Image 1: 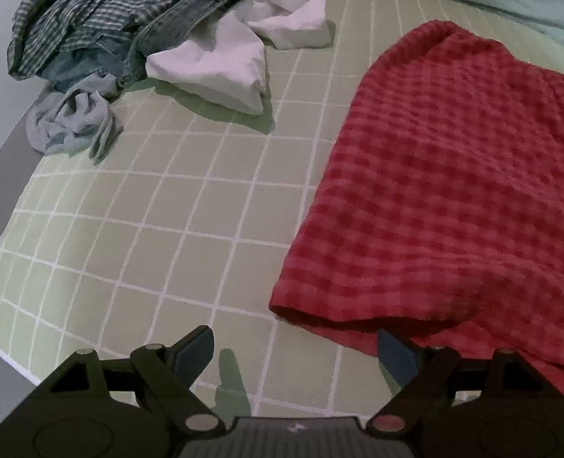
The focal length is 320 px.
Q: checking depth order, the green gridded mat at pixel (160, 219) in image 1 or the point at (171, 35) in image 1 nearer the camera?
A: the green gridded mat at pixel (160, 219) in image 1
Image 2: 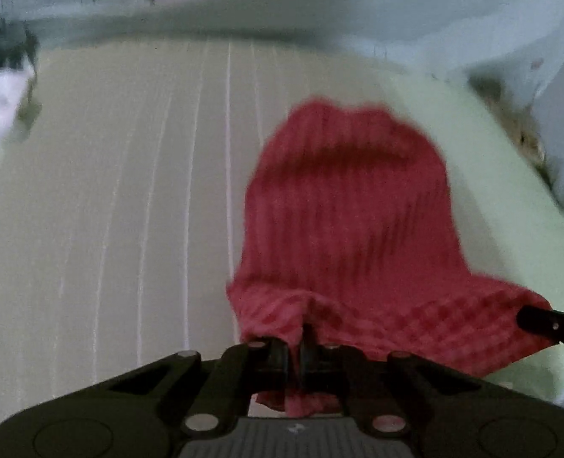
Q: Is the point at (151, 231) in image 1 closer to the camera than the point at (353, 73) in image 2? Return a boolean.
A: true
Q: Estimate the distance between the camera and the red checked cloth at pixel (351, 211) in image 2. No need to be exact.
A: 28 cm
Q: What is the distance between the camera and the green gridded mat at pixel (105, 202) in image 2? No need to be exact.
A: 27 cm
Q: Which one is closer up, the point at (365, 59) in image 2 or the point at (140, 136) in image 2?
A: the point at (140, 136) in image 2
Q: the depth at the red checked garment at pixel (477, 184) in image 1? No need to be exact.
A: 19 cm
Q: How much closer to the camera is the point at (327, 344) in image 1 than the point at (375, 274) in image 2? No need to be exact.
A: 9 cm
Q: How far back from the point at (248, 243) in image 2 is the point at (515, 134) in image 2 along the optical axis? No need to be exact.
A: 29 cm
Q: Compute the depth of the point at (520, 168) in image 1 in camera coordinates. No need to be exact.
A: 20 cm
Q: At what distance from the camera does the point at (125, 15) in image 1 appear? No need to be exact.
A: 27 cm
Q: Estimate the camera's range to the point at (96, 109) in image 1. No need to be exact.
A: 26 cm
